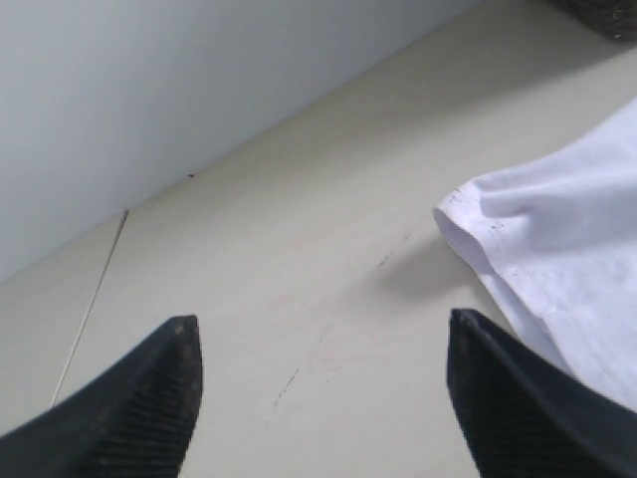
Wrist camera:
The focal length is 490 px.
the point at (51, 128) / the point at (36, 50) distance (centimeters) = 10.3
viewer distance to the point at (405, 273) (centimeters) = 35.5
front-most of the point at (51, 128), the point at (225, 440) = point at (225, 440)
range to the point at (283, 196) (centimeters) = 52.9
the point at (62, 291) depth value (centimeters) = 65.3
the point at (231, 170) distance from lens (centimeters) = 64.8
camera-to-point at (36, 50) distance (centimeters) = 57.7
